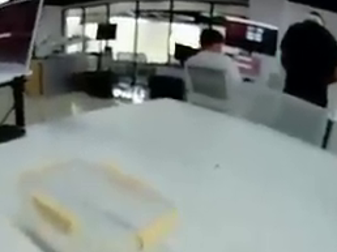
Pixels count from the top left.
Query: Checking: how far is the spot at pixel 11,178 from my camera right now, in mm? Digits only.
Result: 417
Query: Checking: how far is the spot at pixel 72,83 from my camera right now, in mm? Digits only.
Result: 5042
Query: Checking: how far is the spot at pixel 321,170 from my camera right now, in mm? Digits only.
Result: 729
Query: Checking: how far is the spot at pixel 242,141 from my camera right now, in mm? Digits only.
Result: 818
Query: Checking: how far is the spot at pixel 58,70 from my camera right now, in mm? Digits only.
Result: 4856
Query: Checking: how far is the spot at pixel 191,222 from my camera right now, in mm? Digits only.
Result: 376
